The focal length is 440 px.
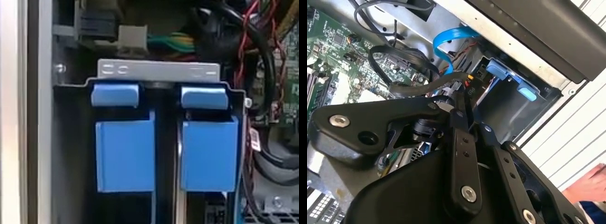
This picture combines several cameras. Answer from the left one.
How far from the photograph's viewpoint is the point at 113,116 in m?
0.163

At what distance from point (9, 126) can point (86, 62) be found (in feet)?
0.522

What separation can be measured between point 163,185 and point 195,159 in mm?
26

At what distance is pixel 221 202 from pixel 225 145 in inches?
0.90

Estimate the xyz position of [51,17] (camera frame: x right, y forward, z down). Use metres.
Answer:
(-0.031, 0.146, -0.030)

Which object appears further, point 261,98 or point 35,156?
point 261,98

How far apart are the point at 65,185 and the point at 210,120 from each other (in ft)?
0.199

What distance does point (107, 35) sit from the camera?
0.181 m

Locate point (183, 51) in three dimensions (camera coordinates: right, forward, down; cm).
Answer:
(1.9, 23.8, -3.2)

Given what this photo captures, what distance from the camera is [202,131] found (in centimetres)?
15.9

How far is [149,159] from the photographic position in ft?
0.529

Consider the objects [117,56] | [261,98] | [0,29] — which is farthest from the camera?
[0,29]

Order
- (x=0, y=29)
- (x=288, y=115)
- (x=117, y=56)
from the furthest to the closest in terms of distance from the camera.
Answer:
(x=0, y=29)
(x=288, y=115)
(x=117, y=56)

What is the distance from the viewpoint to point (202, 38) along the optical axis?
245 millimetres

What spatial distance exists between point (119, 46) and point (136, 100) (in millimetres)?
55

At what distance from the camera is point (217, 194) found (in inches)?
6.46

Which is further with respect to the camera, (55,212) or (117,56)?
(117,56)

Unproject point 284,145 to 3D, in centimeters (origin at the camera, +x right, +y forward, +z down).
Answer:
(9.3, 29.9, 2.3)

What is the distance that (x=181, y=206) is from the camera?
0.545 feet

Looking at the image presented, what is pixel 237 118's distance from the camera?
16.1 centimetres

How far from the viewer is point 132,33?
0.209 m
